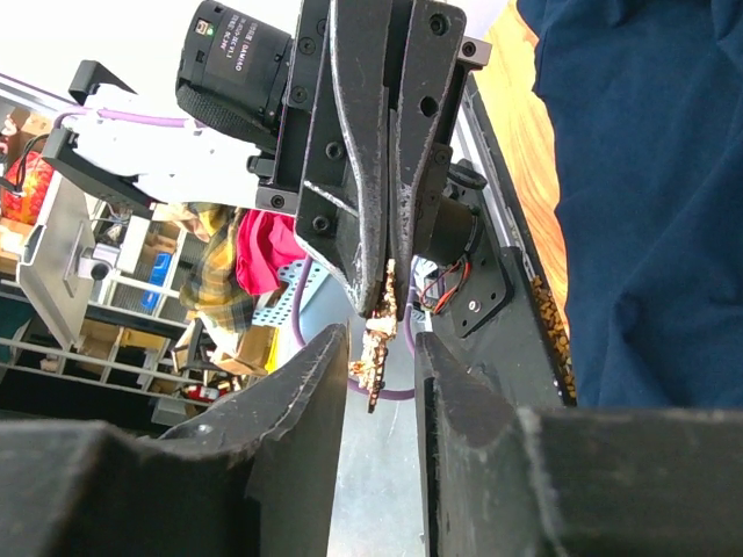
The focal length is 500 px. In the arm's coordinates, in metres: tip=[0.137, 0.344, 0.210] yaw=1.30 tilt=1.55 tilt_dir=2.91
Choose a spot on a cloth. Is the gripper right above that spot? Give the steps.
Cloth: at (721, 99)
Where the gripper would land: (730, 447)
Gap right in the image ~ 0.071 m
Gap up in the image ~ 0.186 m
Image right, in the arm's axes = (cos(yaw), sin(yaw)) = (cos(1.30), sin(1.30)) = (0.267, 0.964)
Image up, in the arm's axes = (-sin(yaw), cos(yaw)) = (-0.964, 0.267)
Move = gap right * image right + gap up * image up = 0.071 * (0.267, 0.964) + 0.186 * (-0.964, 0.267) = (-0.160, 0.118) m
Goal = tip + move = (0.137, 0.344) + (-0.160, 0.118) = (-0.023, 0.462) m
Distance to move = sqrt((-0.160)**2 + 0.118**2) = 0.199 m
Lined up (within 0.02 m)? 0.199 >= 0.02, so no
